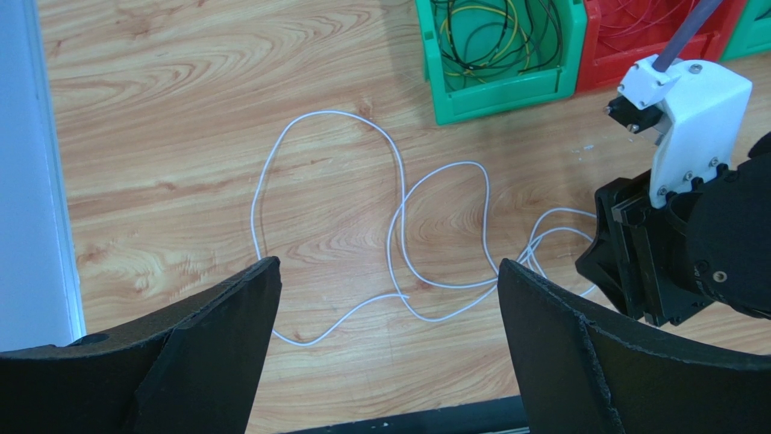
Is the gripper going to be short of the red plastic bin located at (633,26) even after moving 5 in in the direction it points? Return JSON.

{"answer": true}

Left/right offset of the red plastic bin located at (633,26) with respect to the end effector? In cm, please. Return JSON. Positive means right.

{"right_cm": 22.2}

